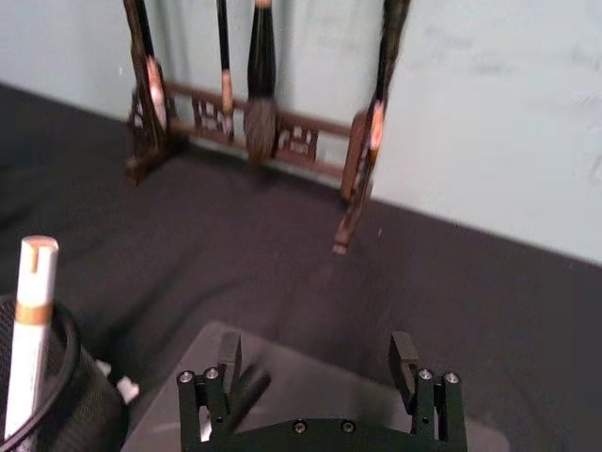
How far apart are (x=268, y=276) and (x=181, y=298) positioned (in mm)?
78

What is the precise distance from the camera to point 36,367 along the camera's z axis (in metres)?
0.18

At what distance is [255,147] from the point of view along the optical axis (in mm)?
349

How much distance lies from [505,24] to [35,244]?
0.34 metres

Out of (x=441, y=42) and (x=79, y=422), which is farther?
(x=441, y=42)

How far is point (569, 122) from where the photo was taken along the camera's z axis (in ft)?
0.99

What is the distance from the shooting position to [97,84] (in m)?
0.52

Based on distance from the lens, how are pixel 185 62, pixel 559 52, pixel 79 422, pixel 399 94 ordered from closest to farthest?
1. pixel 79 422
2. pixel 559 52
3. pixel 399 94
4. pixel 185 62

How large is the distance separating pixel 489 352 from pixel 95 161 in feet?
1.53

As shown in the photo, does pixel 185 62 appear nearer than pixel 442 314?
No

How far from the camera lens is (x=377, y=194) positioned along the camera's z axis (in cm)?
42.2

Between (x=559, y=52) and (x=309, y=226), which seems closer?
(x=559, y=52)

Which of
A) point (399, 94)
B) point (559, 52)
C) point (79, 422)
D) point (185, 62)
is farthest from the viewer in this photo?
point (185, 62)

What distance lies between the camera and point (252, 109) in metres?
0.33

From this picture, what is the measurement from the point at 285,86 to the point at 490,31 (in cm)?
19.4

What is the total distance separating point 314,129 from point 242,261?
0.14 m

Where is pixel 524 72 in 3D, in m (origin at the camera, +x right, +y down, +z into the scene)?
(0.180, -0.123, 0.294)

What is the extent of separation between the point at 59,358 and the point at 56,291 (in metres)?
0.14

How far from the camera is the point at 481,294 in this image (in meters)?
0.33

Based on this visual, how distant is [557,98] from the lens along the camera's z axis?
11.59 inches

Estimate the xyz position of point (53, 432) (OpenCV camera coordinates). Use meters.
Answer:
(-0.117, 0.098, 0.175)

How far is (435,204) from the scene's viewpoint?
1.311 ft

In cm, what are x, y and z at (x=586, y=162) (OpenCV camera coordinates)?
(24.6, -5.5, 31.3)
